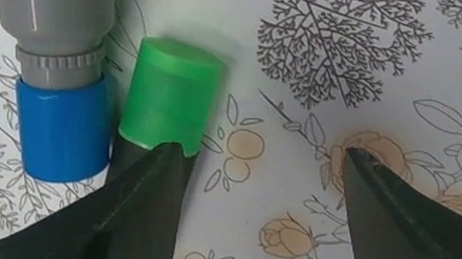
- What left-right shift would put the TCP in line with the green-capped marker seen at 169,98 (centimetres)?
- About 2.9cm to the left, I think.
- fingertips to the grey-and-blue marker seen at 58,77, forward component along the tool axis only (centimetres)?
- The grey-and-blue marker seen at 58,77: 2.4cm.
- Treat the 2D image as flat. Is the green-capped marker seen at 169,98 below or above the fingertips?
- The green-capped marker seen at 169,98 appears above the fingertips in the 2D image.
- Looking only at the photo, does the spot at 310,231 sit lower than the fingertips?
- Yes.
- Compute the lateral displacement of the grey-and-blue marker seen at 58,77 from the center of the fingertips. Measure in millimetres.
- It's 59mm to the left.
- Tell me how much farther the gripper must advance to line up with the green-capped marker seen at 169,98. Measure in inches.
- 1.0in in the pointing direction.
